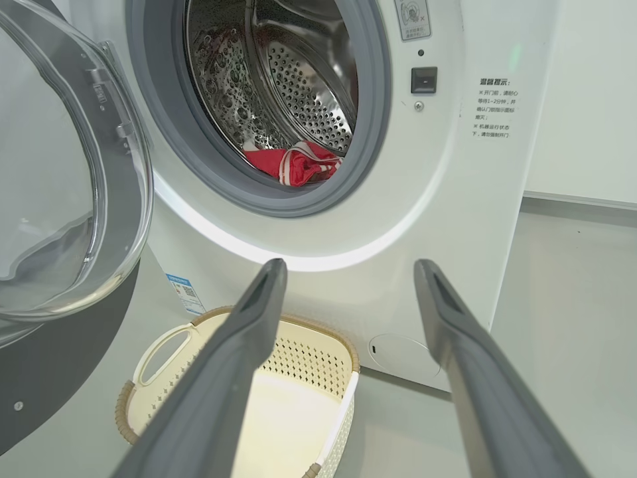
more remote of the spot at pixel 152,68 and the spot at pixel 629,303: the spot at pixel 629,303
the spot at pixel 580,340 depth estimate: 55.1 centimeters
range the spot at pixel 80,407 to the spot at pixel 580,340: 90.7 centimeters
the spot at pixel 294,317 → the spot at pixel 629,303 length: 67.3 centimeters
